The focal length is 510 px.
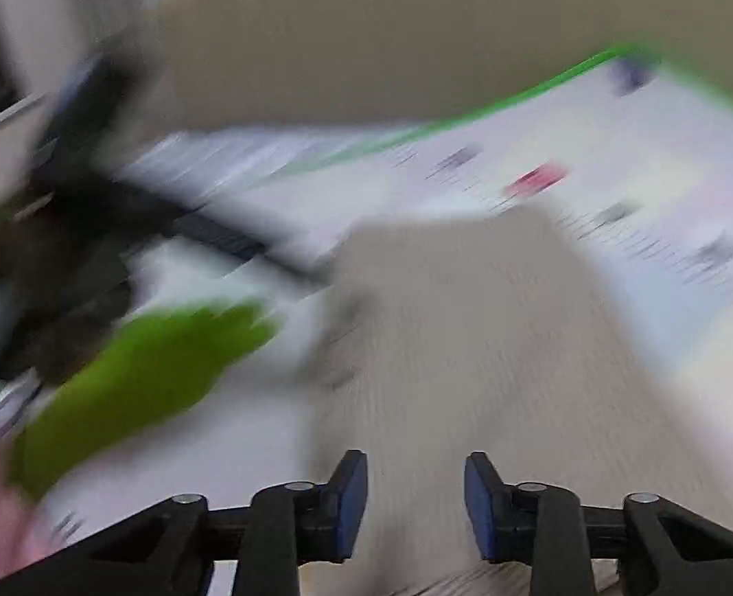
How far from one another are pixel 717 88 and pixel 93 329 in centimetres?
61.0

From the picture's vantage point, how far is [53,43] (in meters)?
1.24

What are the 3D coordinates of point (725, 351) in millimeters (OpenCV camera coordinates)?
(216, 28, 254)

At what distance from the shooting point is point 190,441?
0.29 m

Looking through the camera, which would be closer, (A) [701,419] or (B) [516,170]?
(A) [701,419]

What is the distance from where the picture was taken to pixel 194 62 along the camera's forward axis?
875mm

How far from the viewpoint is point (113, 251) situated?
227 millimetres

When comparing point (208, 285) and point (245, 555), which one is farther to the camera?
point (208, 285)

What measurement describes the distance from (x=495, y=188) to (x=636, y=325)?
21.7cm

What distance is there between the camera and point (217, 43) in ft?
2.68

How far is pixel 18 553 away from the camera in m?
0.23

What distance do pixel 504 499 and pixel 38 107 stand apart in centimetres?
168.7

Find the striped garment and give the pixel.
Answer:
(469,345)

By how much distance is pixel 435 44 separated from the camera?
61.6 cm

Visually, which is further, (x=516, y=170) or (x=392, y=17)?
(x=392, y=17)

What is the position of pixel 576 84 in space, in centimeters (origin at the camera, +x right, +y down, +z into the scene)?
(23.5, -25.2, 52.1)

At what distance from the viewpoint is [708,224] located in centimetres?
35.0

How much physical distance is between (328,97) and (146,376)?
0.56 meters
